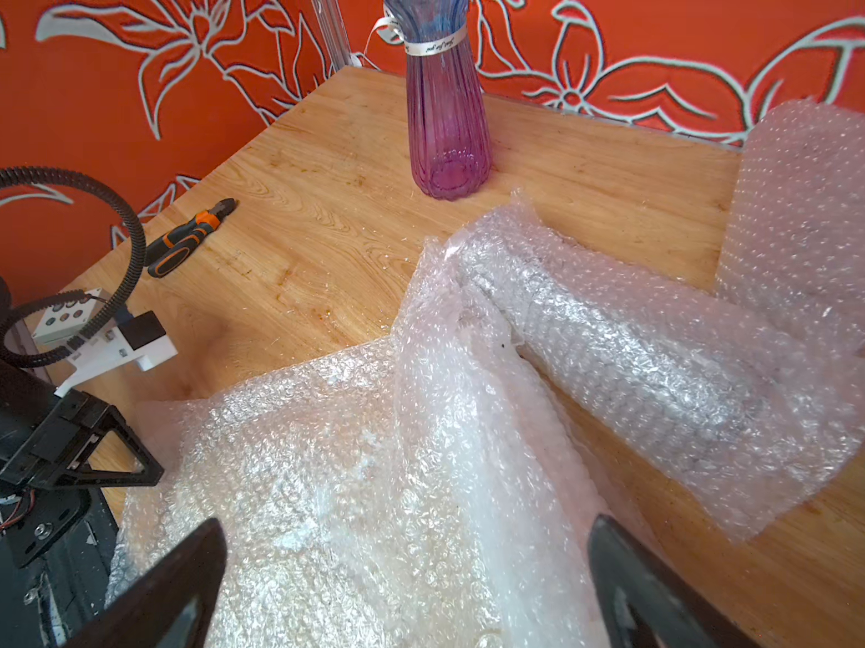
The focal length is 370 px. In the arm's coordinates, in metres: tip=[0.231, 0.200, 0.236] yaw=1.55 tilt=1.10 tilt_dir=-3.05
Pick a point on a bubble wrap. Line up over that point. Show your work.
Bubble wrap: at (384, 469)
Going straight down, the gripper lands at: (472, 587)
Offset right in the image ≈ -0.070 m
Offset up in the image ≈ 0.082 m
Image right, in the arm's axes = (cos(yaw), sin(yaw)) = (cos(1.55), sin(1.55)) = (0.021, 1.000)
Image up, in the arm's axes = (-sin(yaw), cos(yaw)) = (-1.000, 0.021)
Move = offset right * image right + offset up * image up = -0.070 * (0.021, 1.000) + 0.082 * (-1.000, 0.021) = (-0.083, -0.068) m
New position = tip + move = (0.231, 0.200) + (-0.083, -0.068) = (0.148, 0.132) m
Length of the move = sqrt((-0.083)^2 + (-0.068)^2) = 0.107 m
Lined up before moving (within 0.02 m)? 0.107 >= 0.02, so no
